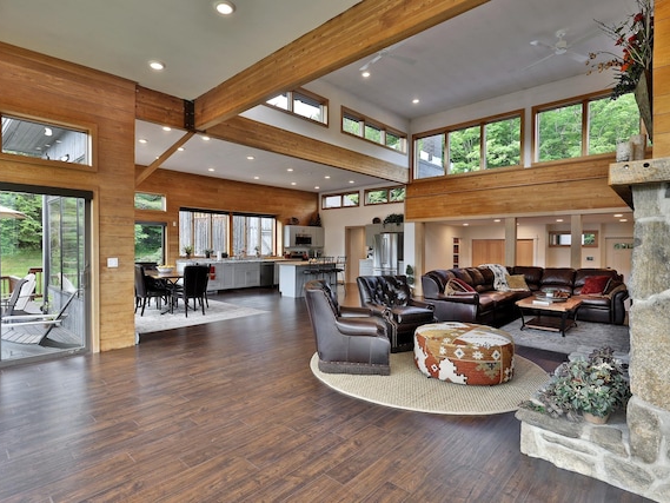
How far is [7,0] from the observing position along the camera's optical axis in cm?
313

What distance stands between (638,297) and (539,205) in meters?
7.32

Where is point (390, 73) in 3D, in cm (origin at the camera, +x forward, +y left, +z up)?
(718, -108, 351)

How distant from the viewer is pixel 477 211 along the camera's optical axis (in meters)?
9.39

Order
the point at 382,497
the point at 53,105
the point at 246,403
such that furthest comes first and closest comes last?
the point at 53,105
the point at 246,403
the point at 382,497

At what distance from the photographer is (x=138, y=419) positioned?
108 inches

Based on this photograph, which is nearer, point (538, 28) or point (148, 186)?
point (538, 28)

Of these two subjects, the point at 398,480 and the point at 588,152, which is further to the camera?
the point at 588,152

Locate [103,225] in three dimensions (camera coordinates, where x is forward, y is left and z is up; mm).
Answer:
(4584, 3027, 337)

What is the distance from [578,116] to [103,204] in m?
9.34

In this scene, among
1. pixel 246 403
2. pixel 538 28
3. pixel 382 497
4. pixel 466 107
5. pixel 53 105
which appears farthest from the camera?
pixel 466 107

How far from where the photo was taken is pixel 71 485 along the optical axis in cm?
198

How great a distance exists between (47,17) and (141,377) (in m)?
3.66

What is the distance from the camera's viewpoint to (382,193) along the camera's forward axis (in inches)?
481

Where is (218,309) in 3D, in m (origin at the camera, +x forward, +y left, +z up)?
(7.51, 2.47, -1.22)

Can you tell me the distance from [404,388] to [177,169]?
8.70 meters

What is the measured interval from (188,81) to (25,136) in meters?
2.01

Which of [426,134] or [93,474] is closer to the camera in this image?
[93,474]

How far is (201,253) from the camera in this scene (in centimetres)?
1080

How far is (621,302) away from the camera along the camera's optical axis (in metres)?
6.24

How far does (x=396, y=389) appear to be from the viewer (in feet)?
11.2

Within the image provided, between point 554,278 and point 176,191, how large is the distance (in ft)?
31.3

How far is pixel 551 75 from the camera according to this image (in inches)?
312
